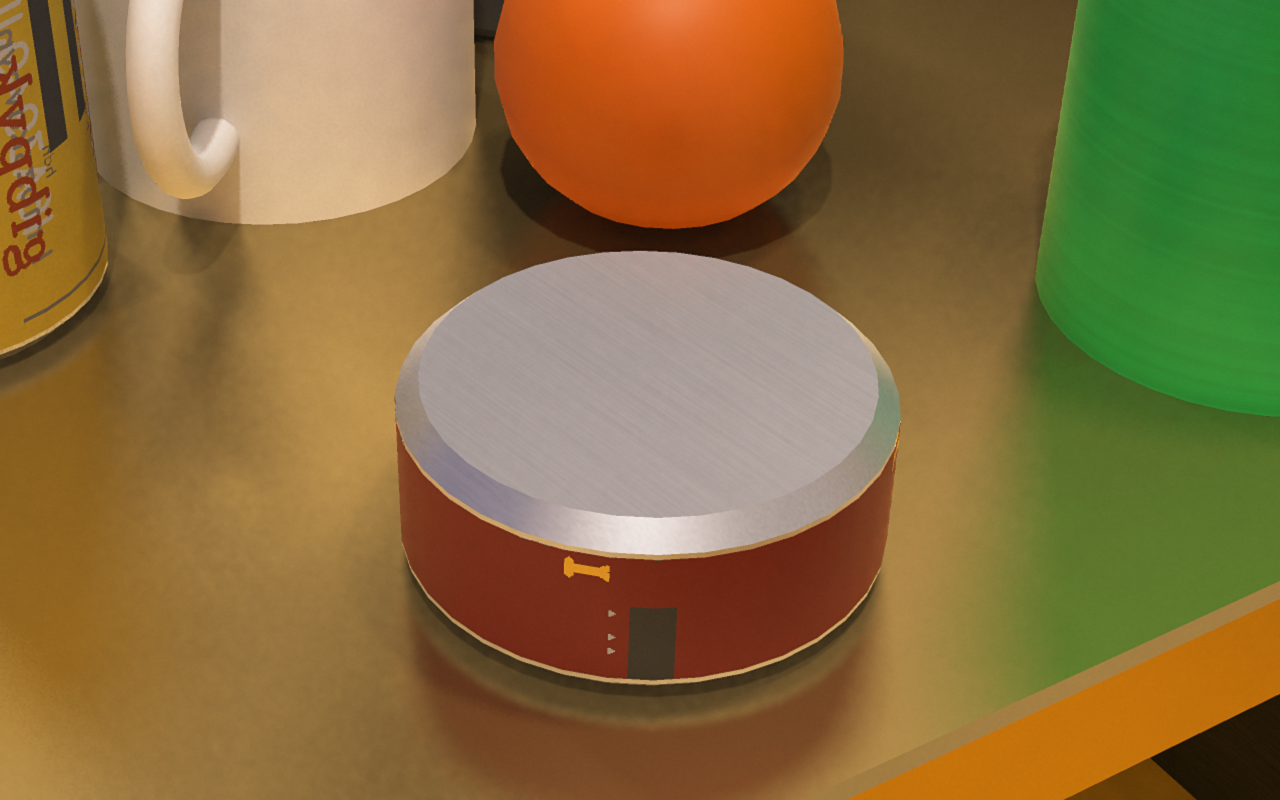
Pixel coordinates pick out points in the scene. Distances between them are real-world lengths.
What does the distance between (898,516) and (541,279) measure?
0.252 feet

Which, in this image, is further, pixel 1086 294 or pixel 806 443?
pixel 1086 294

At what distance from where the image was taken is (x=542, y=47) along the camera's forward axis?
1.423 feet

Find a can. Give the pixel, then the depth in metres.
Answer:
[645, 466], 0.344 metres

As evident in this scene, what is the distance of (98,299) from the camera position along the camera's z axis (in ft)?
1.449

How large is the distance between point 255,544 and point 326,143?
11.1cm

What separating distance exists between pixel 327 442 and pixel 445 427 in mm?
60

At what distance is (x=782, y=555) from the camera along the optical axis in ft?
1.116

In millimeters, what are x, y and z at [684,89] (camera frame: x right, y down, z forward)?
(9, -61, 425)

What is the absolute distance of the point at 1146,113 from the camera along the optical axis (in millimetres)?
400

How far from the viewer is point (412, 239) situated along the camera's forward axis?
1.520ft

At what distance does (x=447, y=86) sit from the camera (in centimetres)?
47.5

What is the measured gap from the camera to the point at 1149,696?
0.372 m

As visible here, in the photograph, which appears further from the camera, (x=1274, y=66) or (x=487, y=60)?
(x=487, y=60)

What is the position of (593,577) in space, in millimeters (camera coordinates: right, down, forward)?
(-7, 27, 337)

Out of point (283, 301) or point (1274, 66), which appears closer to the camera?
point (1274, 66)

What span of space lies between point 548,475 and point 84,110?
141 mm

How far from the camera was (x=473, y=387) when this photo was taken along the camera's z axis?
36.0cm
